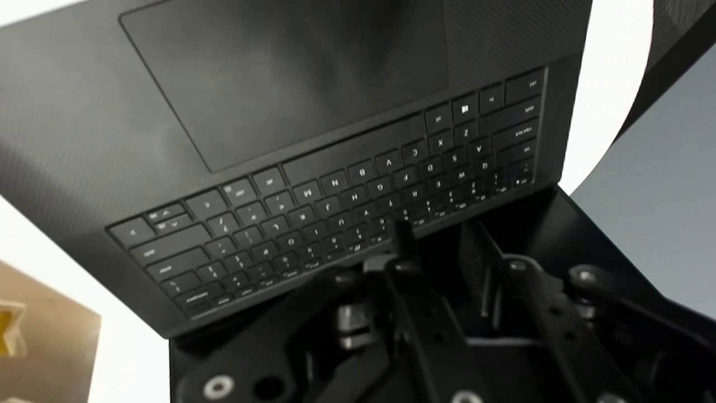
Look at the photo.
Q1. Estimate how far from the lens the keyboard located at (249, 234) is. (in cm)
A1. 27.5 cm.

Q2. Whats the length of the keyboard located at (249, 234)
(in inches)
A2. 11.3 in.

